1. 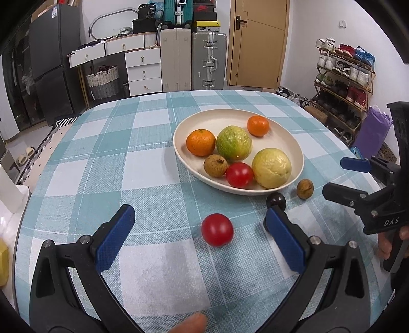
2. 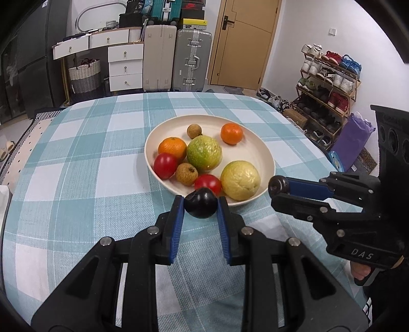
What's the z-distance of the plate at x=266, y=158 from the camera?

Roughly 265 mm.

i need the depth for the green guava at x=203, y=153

Roughly 210 mm from the viewpoint.

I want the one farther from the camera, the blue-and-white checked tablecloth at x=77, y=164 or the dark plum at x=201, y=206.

The blue-and-white checked tablecloth lies farther out.

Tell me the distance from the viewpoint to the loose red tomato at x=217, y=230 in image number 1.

I'd say 134 mm.

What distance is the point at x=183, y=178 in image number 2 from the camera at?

Maybe 205 mm.

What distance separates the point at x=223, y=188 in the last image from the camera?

I'd estimate 204 mm.

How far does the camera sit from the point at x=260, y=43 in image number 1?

1701 mm from the camera.

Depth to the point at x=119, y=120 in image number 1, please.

347 mm, roughly.

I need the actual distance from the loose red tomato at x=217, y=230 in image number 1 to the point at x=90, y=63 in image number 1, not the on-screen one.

It comes to 2194 mm.

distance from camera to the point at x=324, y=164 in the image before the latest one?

Close to 244 mm.

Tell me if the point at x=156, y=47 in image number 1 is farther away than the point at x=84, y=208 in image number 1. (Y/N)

Y

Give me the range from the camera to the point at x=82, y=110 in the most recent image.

Approximately 346 mm.

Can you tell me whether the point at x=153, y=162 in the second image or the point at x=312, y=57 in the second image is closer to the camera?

That's the point at x=153, y=162 in the second image.

